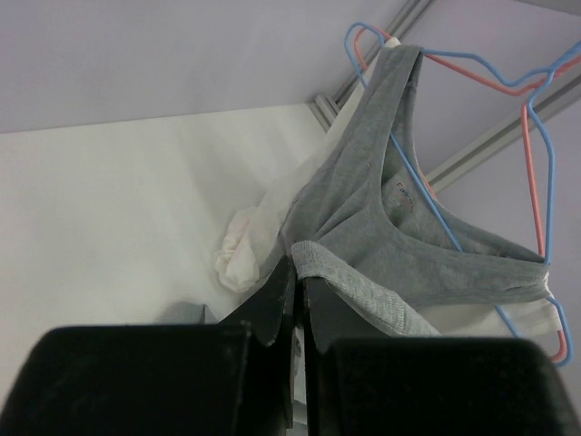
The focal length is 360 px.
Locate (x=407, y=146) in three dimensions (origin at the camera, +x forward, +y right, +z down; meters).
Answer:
(0.375, 0.119, -0.076)

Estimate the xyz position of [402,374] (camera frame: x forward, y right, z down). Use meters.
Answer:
(0.031, 0.010, 0.014)

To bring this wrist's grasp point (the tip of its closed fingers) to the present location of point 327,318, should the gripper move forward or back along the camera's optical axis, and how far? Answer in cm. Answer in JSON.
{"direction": "back", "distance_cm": 6.7}

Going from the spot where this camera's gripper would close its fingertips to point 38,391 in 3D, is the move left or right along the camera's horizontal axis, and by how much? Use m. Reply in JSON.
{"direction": "left", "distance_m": 0.024}

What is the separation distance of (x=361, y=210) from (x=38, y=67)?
427 millimetres

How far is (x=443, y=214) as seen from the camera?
351 mm

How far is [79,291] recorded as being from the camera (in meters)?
0.446

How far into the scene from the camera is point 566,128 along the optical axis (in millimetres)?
519

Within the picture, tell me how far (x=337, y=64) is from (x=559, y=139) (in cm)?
43.5

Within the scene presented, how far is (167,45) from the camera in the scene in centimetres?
49.3

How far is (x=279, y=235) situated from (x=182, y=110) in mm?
298

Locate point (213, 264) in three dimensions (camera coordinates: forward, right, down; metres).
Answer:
(0.544, -0.125, 0.071)

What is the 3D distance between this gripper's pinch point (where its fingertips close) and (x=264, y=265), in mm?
395

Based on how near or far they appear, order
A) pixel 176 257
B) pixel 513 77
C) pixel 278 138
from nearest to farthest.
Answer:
pixel 176 257, pixel 513 77, pixel 278 138

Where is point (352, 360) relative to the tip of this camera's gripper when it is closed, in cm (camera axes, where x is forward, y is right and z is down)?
(-11.6, 0.4, -0.6)

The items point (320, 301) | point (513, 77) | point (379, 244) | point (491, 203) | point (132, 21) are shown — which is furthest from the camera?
point (491, 203)

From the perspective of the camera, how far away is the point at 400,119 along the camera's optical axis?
376mm

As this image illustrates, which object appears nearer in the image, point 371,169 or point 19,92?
point 371,169

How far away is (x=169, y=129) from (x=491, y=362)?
65.6 cm

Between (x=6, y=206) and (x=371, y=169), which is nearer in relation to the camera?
(x=371, y=169)

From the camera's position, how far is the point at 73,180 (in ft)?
1.655

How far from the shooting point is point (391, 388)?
1.20 inches

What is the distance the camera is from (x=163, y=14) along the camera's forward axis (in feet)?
1.464

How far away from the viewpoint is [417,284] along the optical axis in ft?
1.206

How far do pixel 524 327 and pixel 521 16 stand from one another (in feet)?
1.691

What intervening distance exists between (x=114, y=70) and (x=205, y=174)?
0.204 meters

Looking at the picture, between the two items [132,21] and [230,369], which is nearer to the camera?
[230,369]
